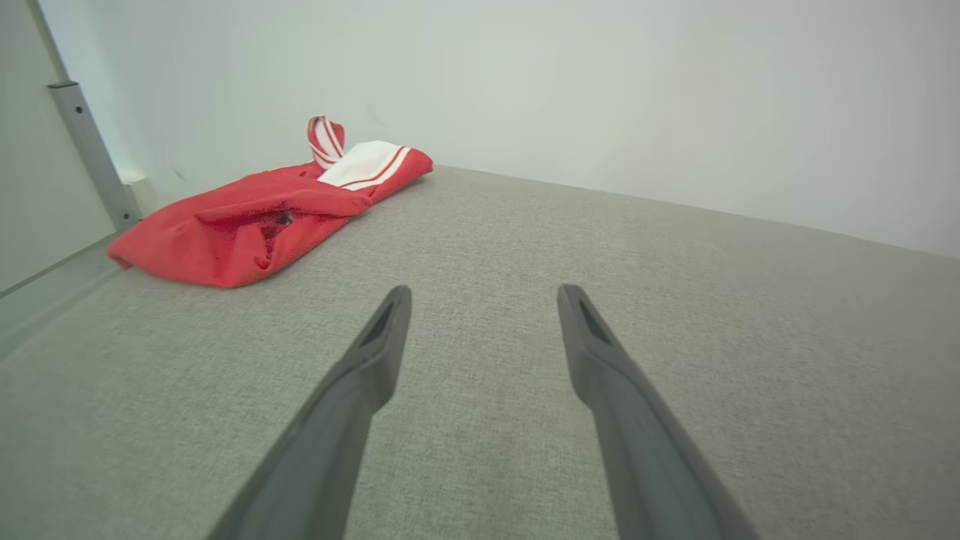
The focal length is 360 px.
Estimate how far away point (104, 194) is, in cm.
70.4
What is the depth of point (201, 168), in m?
0.747
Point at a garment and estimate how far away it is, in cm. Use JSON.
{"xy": [231, 233], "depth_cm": 27.9}
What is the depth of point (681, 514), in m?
0.053
